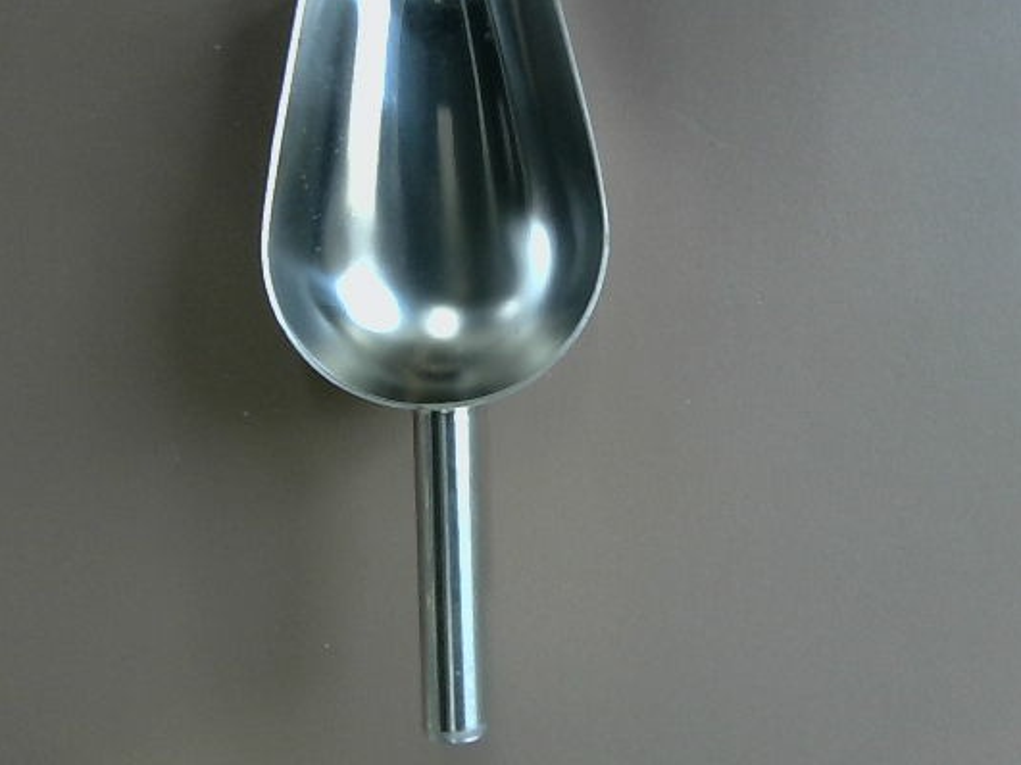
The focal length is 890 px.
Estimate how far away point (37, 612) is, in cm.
30.5
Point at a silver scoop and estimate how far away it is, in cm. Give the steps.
Pixel: (433, 243)
Edges: (276, 314), (566, 348)
Span in pixels = √((566 - 276)² + (348 - 314)²) = 292 px
Real span ≈ 8.1 cm
Depth = focal length · real span / span in pixels = 890 · 8.1 / 292 = 24.7 cm
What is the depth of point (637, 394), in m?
0.292
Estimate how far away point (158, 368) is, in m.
0.294
